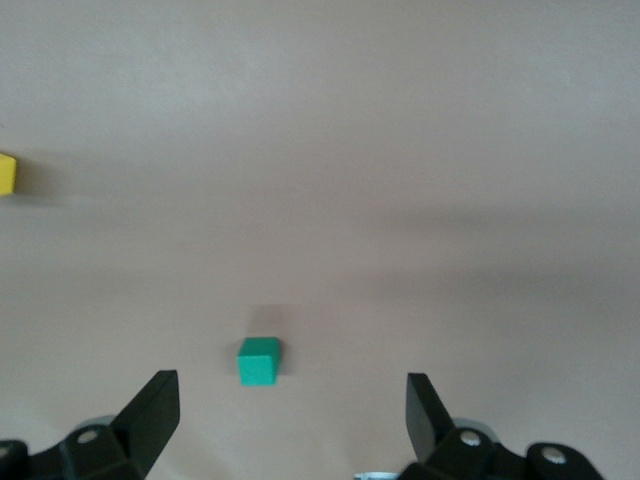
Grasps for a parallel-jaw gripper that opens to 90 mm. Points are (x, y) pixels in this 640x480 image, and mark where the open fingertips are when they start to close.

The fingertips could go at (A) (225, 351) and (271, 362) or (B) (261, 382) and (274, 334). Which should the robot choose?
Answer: B

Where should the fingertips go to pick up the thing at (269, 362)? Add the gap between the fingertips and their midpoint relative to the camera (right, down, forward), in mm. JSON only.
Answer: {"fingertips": [[237, 348], [283, 360]], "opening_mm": 68, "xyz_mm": [-89, 162, 553]}

